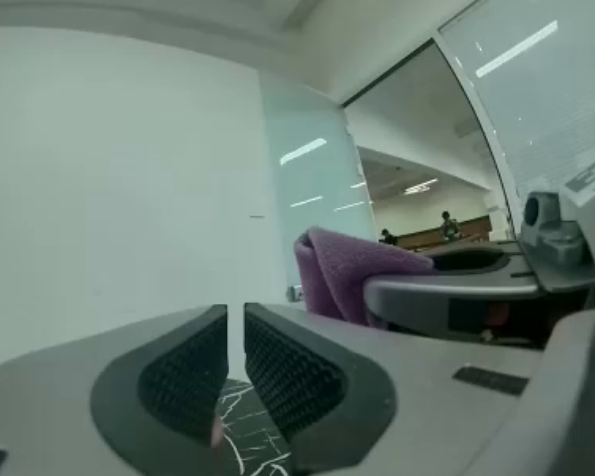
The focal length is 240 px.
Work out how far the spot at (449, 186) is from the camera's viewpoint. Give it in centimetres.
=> roughly 428.2 centimetres
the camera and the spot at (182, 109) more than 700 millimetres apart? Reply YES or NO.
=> YES
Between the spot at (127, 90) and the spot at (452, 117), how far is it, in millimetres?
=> roughly 4196 millimetres
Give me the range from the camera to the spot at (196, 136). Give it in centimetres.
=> roughly 106.8 centimetres
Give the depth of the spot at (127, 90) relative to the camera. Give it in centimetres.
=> roughly 83.2 centimetres
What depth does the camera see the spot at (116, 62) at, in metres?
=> roughly 0.785 metres
